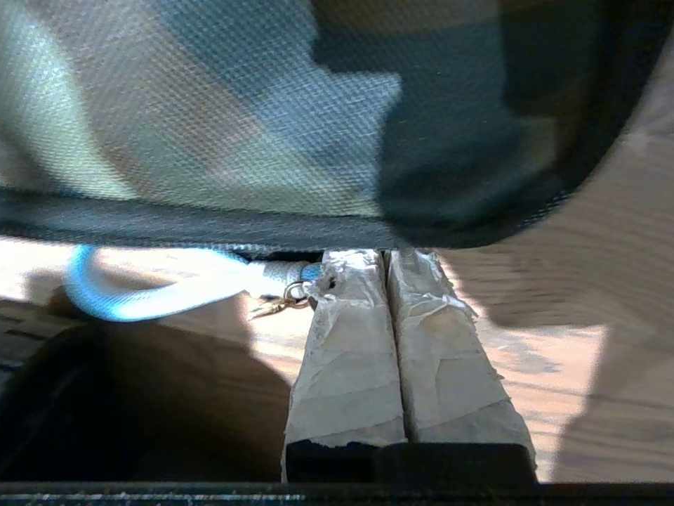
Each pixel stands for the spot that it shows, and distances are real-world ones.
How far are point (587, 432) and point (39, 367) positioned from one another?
393 mm

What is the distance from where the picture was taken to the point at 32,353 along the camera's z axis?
0.892 feet

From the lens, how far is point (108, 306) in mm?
327

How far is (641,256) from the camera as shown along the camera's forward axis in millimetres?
273

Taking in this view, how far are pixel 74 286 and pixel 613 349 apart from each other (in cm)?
38.1

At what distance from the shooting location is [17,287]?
0.339 metres

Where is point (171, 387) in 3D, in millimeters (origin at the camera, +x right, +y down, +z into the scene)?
(-134, 109, 368)

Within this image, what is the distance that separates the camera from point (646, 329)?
11.72 inches

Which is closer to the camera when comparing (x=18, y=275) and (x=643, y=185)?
(x=643, y=185)

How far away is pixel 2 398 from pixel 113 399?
0.120 meters

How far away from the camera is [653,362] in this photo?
310mm

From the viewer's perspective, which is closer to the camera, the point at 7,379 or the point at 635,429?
the point at 7,379

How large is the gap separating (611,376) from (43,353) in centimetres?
38.1

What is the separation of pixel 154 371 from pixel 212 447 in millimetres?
90

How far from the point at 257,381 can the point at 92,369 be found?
0.396ft

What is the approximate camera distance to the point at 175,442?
39.4 centimetres

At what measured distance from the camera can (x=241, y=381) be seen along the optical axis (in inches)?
14.12

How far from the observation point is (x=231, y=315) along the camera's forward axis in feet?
1.080

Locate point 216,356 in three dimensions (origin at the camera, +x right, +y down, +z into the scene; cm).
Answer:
(-9.2, 8.0, 34.9)

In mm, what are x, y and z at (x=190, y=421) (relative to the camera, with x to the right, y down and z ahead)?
(-124, 143, 384)

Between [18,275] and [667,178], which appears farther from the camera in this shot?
[18,275]
